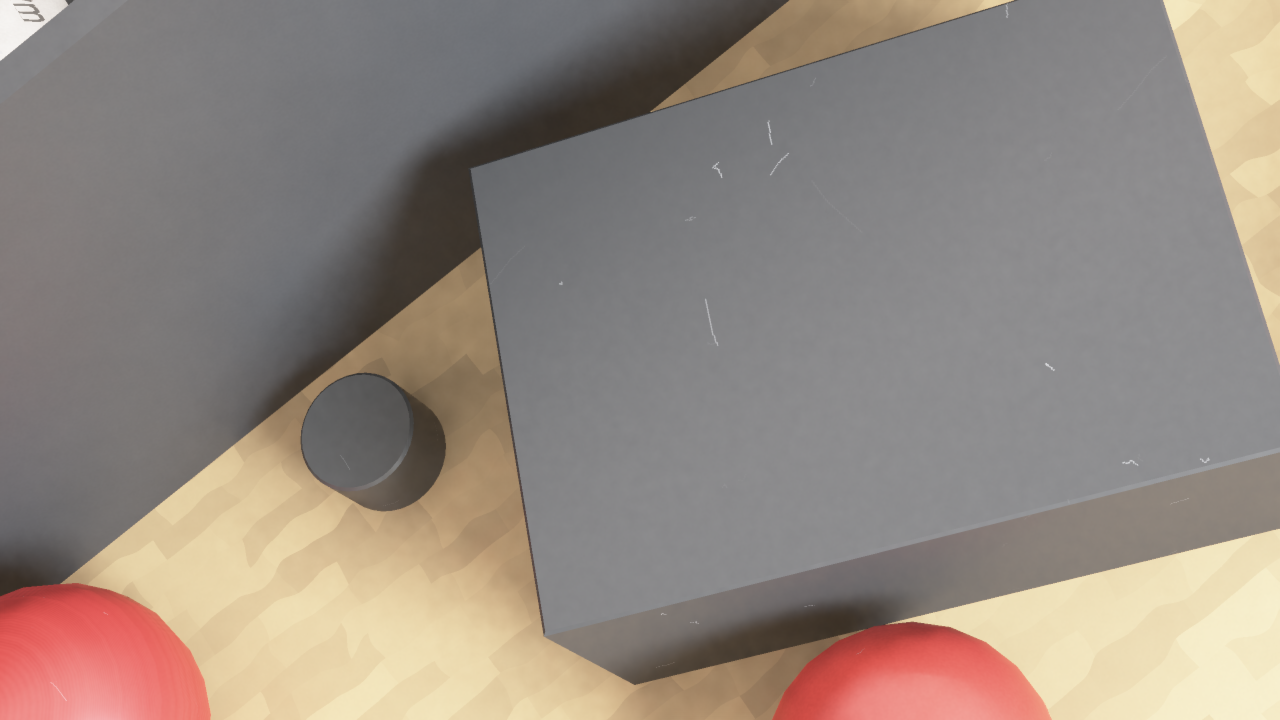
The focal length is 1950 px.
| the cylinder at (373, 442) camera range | 524 mm |
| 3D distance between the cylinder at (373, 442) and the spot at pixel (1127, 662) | 203 mm |
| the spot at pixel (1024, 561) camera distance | 457 mm |
